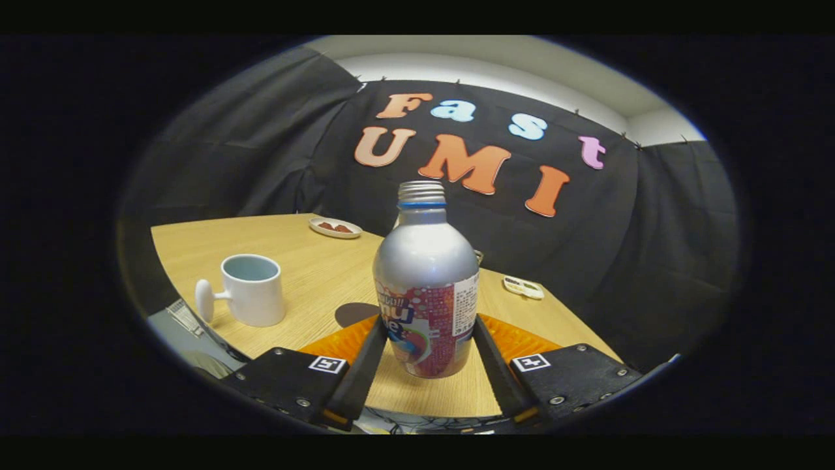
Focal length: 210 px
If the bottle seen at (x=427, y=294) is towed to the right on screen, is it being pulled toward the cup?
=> no
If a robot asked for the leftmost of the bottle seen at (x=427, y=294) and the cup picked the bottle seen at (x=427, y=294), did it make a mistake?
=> yes
